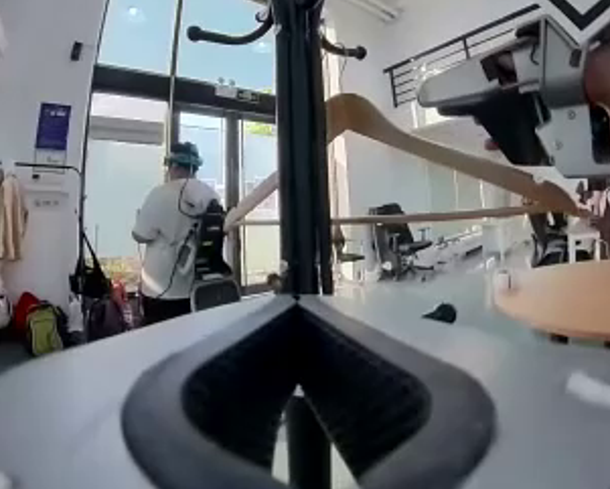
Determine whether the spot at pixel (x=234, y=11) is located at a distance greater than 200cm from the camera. Yes
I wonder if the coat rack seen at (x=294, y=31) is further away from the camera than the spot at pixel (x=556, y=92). Yes
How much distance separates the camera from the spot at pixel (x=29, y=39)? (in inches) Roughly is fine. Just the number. 77
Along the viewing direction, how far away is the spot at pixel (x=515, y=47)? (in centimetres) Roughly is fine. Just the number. 17
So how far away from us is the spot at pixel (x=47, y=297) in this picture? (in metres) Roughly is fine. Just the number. 2.48
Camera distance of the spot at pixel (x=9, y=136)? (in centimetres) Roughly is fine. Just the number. 206
